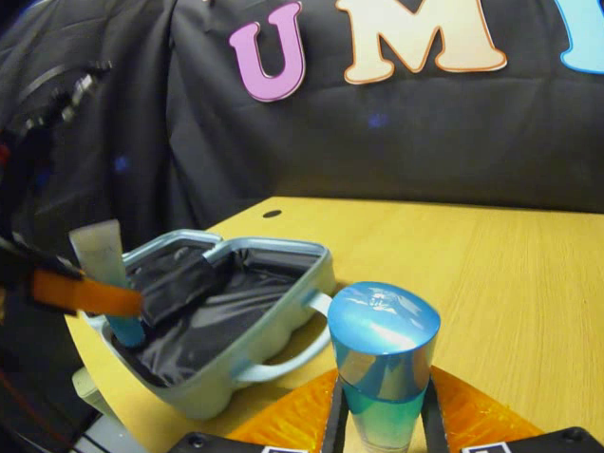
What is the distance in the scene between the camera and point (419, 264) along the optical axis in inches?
18.49

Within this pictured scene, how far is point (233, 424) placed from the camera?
0.836 ft

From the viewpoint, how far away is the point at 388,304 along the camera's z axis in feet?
0.319

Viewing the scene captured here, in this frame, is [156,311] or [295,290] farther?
[156,311]

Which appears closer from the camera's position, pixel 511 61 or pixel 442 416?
pixel 442 416

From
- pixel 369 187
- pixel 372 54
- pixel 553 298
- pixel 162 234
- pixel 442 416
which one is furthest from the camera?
pixel 162 234

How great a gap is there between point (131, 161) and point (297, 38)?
0.715 meters

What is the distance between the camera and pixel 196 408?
0.245 m

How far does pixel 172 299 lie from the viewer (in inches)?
17.07

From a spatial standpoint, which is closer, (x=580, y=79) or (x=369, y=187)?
(x=580, y=79)

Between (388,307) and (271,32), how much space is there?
2.979 feet

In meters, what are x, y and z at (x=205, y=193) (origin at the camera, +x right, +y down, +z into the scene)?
(-0.361, -0.137, 1.083)

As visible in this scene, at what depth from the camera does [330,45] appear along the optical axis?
2.110ft

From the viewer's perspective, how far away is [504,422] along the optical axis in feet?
0.220

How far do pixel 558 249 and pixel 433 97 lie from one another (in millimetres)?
452

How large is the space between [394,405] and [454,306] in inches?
12.23

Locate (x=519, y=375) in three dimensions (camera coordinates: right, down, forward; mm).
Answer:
(213, 179, 218)

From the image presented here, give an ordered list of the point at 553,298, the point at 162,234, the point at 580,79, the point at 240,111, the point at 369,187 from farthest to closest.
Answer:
1. the point at 162,234
2. the point at 240,111
3. the point at 369,187
4. the point at 580,79
5. the point at 553,298

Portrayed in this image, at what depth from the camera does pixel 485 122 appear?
1.747 feet

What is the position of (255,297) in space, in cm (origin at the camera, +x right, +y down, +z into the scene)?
(-7.5, 12.2, 45.6)

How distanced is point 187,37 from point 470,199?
1.165 metres

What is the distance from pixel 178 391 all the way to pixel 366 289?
24.5 centimetres

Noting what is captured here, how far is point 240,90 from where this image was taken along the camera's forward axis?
2.780 ft
